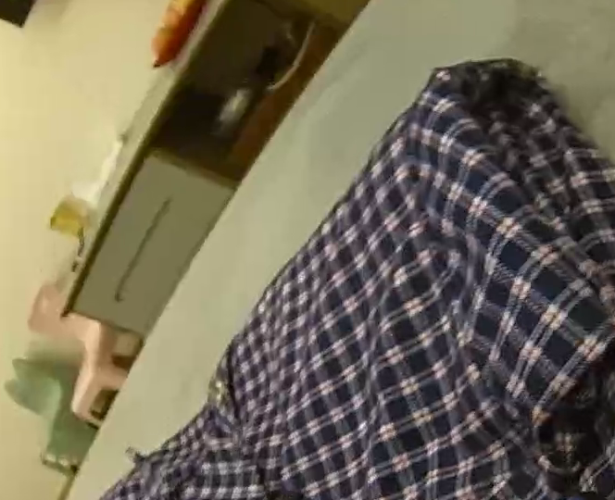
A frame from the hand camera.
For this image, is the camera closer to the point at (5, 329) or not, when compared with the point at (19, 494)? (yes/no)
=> Yes
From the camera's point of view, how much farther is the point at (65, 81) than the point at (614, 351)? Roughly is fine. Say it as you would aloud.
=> One hundred fifty-nine centimetres
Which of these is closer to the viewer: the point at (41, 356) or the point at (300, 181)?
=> The point at (300, 181)
